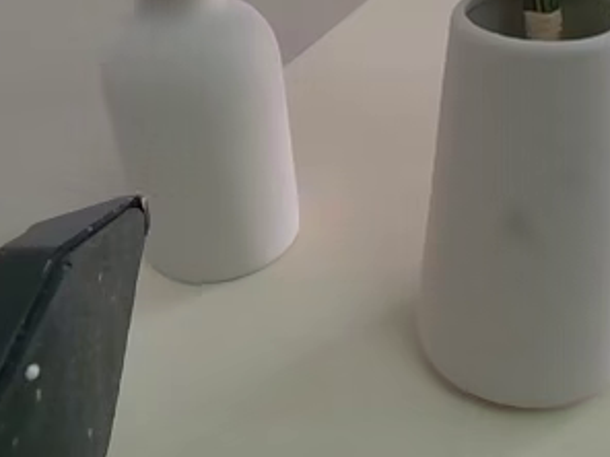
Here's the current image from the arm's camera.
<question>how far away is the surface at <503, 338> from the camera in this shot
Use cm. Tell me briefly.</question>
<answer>About 27.5 centimetres from the camera.</answer>
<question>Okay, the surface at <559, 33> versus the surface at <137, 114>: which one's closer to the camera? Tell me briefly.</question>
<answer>Should be the surface at <559, 33>.</answer>
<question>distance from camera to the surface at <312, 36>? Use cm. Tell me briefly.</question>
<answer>Roughly 58.5 centimetres from the viewpoint.</answer>
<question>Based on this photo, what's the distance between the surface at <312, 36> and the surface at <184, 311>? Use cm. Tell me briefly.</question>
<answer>Best guess: 29.2 centimetres.</answer>
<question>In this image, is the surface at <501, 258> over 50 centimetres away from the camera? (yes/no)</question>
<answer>no</answer>
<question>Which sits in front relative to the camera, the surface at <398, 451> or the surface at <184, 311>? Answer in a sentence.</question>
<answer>The surface at <398, 451> is closer to the camera.</answer>
